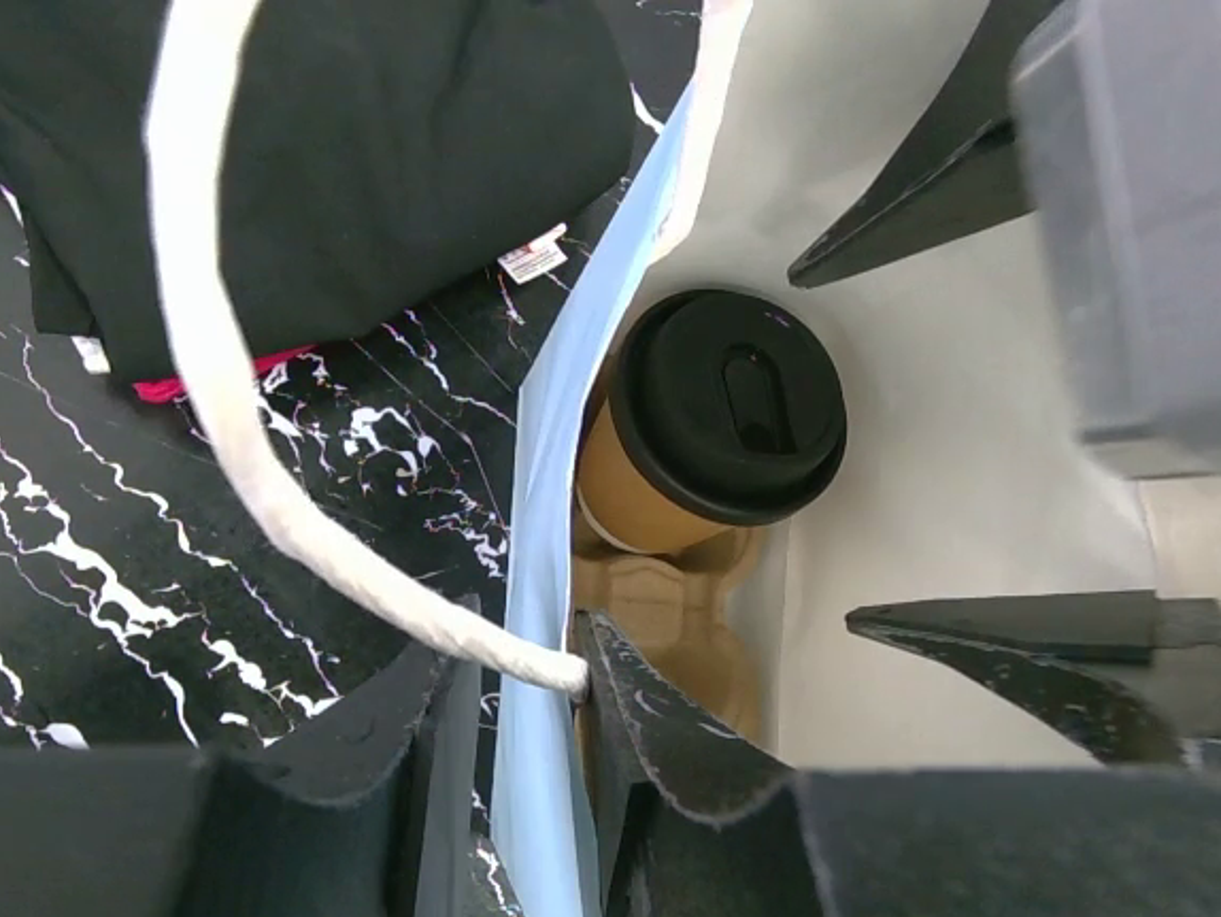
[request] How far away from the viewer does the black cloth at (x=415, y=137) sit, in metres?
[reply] 0.354 metres
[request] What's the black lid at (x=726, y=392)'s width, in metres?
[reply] 0.082 metres
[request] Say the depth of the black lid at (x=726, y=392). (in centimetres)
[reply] 28.5 centimetres
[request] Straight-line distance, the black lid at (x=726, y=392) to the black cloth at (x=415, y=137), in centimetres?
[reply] 18.2 centimetres
